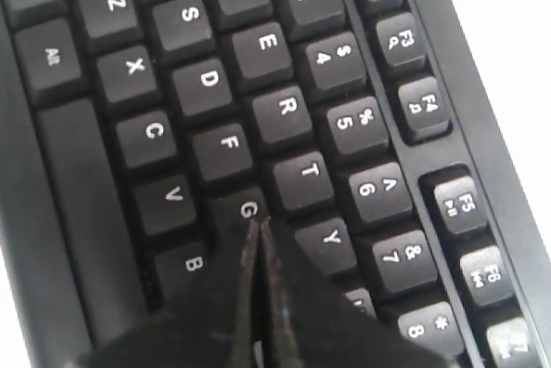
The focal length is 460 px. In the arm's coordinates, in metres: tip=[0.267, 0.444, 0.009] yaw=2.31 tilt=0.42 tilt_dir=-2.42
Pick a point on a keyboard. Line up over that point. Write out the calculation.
Keyboard: at (168, 93)
Going straight down, the gripper lands at: (258, 274)
Error right in the picture ≈ -0.026 m
Error up in the picture ≈ 0.048 m
Picture right, in the arm's axes = (cos(yaw), sin(yaw)) = (cos(2.31), sin(2.31)) = (-0.674, 0.739)
Picture up, in the arm's axes = (-sin(yaw), cos(yaw)) = (-0.739, -0.674)
Move = error right × picture right + error up × picture up = -0.026 × (-0.674, 0.739) + 0.048 × (-0.739, -0.674) = (-0.018, -0.052) m
New position = tip + move = (0.267, 0.444) + (-0.018, -0.052) = (0.249, 0.392) m
Distance to move = √((-0.018)² + (-0.052)²) = 0.055 m
Lined up already (within 0.02 m)? 0.055 ≥ 0.02, so no
